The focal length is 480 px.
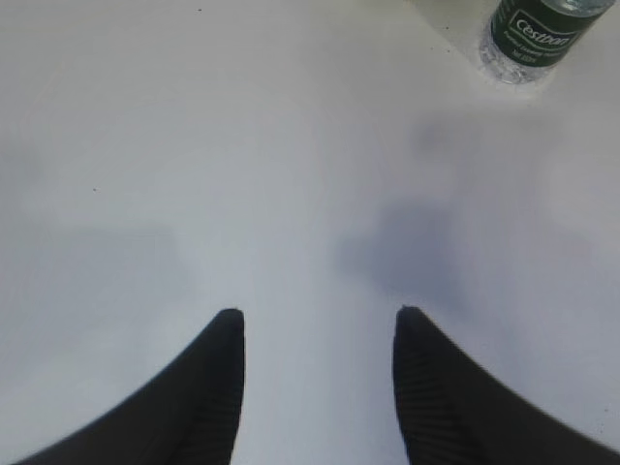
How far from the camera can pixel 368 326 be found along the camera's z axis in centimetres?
30.4

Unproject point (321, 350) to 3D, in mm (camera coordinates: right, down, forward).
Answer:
(7, 84, 299)

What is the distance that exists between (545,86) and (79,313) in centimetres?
36.0

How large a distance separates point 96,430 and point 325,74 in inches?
12.53

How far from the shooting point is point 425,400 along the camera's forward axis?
0.304 ft

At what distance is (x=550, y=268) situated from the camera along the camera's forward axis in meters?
0.318

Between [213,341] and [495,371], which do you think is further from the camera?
[495,371]

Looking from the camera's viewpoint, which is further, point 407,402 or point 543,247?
point 543,247

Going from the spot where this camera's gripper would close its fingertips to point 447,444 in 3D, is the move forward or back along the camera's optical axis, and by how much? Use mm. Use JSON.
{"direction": "back", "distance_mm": 41}

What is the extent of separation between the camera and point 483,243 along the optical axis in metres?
0.321

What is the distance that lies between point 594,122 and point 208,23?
0.294m

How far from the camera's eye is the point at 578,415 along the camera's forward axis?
29.3 cm

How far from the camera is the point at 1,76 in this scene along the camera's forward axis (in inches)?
13.63

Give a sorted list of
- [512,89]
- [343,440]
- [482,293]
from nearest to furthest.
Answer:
[343,440]
[482,293]
[512,89]

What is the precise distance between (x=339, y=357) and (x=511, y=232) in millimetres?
143

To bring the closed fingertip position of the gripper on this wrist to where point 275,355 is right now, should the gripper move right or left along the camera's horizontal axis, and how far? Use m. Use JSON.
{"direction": "left", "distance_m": 0.024}

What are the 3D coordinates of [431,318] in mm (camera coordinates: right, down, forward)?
(78, 65, 307)

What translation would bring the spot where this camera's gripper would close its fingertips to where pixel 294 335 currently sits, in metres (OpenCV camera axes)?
(-0.012, 0.044, 0.181)

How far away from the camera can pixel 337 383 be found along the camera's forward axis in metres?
0.294

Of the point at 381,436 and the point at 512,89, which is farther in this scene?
the point at 512,89

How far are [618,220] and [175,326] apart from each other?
0.304 metres

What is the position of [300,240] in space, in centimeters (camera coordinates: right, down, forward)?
(-0.6, 1.6, 31.8)

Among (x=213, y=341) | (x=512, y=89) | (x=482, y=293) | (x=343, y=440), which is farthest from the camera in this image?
(x=512, y=89)

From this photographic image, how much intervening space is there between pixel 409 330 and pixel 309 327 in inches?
8.13

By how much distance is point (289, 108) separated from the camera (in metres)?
0.346

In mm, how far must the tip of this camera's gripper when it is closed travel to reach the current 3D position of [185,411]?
50

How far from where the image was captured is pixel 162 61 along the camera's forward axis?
353mm
